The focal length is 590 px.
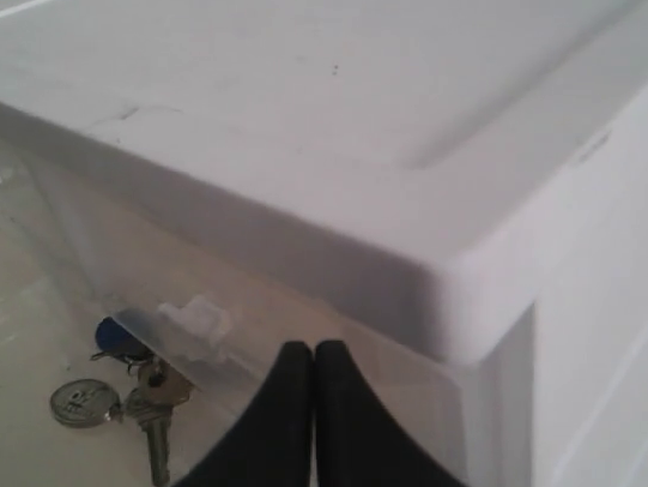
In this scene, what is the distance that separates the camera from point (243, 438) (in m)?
0.081

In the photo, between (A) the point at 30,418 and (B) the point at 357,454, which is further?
(A) the point at 30,418

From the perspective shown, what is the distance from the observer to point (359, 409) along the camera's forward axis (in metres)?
0.088

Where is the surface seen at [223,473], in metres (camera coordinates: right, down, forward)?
(-0.012, 0.027, 0.072)

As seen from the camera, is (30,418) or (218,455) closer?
(218,455)

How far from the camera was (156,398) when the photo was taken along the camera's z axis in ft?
1.123

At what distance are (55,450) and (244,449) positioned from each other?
0.324 meters

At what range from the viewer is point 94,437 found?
355 mm

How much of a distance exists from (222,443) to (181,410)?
29.7cm

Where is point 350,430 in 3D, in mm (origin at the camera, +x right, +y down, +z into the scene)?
(4, 26, 83)

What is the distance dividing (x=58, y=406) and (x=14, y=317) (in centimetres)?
12.5

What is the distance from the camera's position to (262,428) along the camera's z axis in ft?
0.272

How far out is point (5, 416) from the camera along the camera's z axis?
0.379m

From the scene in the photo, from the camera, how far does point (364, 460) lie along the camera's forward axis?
7.5 centimetres

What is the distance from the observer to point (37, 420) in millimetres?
372

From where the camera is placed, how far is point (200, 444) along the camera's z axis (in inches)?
13.22

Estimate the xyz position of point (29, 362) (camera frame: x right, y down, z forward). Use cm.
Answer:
(-20.6, 8.3, 41.8)

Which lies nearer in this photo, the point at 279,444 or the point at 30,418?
the point at 279,444

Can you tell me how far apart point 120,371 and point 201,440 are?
3.53 inches

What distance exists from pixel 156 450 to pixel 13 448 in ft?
0.318
